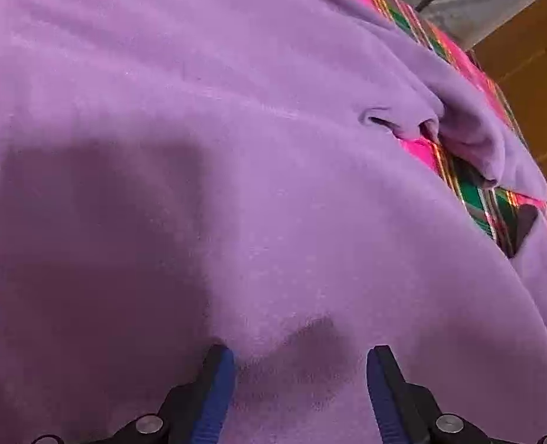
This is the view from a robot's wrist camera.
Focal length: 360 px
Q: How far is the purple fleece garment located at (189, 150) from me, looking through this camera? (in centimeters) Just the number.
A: 14.6
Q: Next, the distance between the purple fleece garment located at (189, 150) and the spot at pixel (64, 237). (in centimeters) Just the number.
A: 6.1
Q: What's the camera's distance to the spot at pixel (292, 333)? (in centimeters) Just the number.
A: 13.7
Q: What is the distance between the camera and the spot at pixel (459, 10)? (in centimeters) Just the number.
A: 145.6
